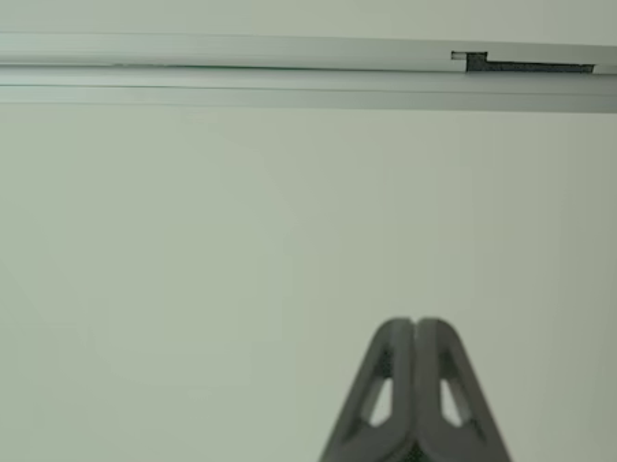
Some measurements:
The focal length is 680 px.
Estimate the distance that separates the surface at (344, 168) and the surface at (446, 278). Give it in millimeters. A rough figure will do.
Just about 177 mm.
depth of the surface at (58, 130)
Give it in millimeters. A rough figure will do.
Its depth is about 772 mm.
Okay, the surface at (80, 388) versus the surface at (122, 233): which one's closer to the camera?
the surface at (122, 233)
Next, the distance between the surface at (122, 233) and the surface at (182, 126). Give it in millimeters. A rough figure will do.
Around 161 mm.
